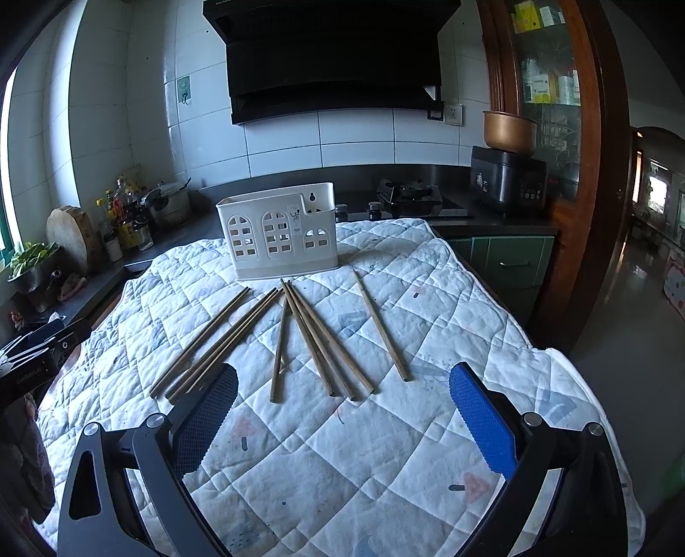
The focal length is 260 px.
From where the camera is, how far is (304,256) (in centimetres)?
44.1

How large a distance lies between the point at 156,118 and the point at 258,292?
121.4 centimetres

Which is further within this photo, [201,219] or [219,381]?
[201,219]

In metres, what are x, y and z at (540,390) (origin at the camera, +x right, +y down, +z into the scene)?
(0.206, 0.102, 0.201)

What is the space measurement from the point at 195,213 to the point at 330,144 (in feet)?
2.331

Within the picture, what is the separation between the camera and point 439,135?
1011 mm

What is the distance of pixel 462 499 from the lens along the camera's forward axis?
5.55 inches

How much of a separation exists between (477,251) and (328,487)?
0.777 m

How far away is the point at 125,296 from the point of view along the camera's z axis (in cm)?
44.4

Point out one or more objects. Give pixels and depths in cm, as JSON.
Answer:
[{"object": "chopsticks", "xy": [317, 339], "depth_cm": 30.9}, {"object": "black rice cooker", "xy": [509, 180], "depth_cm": 70.3}, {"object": "cloth", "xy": [385, 450], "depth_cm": 19.2}, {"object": "holder", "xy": [278, 233], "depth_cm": 41.3}, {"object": "gas stove", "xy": [411, 195], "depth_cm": 87.9}]

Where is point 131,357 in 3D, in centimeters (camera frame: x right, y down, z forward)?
(-31.2, 9.8, 29.1)

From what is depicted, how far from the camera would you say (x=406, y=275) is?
0.427m

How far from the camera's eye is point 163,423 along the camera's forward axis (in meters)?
0.061

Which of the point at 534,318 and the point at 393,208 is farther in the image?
the point at 534,318

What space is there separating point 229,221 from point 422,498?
44.3cm

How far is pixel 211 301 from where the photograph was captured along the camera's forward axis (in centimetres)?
40.1

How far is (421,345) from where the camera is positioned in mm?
295

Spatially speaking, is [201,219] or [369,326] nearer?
[369,326]
